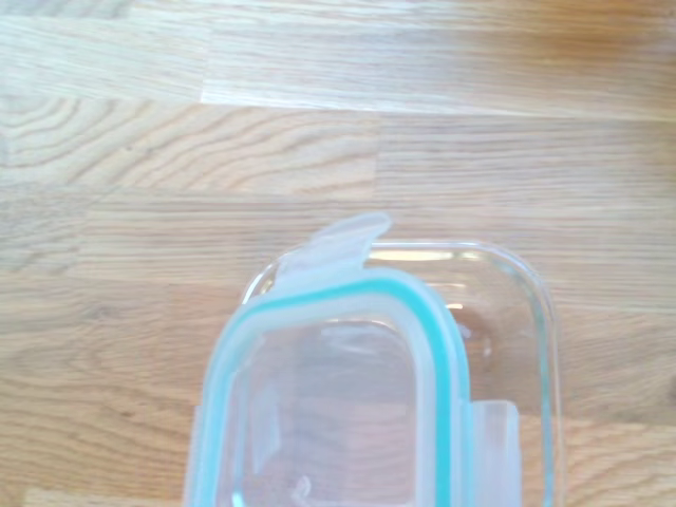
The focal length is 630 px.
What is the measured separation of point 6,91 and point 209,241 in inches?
5.94

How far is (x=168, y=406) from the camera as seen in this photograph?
0.31 meters

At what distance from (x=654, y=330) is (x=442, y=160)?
13.2 cm

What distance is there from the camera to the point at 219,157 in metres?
0.34

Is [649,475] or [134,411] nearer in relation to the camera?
[649,475]

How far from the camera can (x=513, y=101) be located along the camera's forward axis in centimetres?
34.0

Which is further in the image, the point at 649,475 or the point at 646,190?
the point at 646,190

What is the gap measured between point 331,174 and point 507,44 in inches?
4.79

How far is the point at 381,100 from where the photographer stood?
34.5 centimetres

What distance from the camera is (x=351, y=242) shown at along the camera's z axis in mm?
323

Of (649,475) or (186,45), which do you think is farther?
(186,45)

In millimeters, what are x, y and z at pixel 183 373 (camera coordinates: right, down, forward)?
(-80, 56, 310)

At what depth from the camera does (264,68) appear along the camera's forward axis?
354mm

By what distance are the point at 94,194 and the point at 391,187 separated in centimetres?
15.8

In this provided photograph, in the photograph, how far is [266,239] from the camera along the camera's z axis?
12.85 inches

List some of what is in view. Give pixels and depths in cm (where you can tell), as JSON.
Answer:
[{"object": "glass food container", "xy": [528, 301]}, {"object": "lid", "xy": [338, 401], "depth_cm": 30.1}]

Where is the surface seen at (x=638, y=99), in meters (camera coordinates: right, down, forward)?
(0.153, -0.083, 0.336)

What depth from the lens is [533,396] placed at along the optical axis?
11.68 inches
